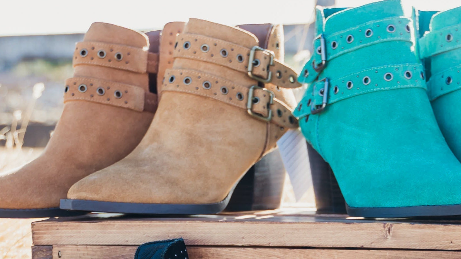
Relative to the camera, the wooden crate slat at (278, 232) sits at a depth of 0.827 m.
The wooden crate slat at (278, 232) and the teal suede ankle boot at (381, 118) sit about 0.141 m from each other.
